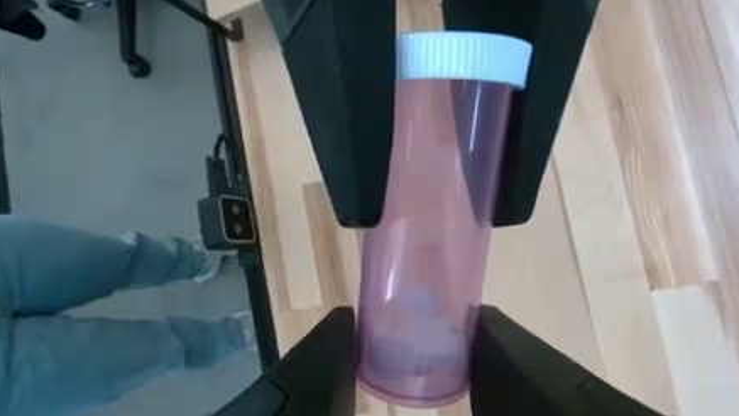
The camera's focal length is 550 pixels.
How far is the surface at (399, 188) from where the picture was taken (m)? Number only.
0.09
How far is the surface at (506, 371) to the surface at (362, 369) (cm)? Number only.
3
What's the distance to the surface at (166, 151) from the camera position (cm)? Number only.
162
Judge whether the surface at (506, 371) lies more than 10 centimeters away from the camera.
no
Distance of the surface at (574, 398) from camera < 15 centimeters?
yes
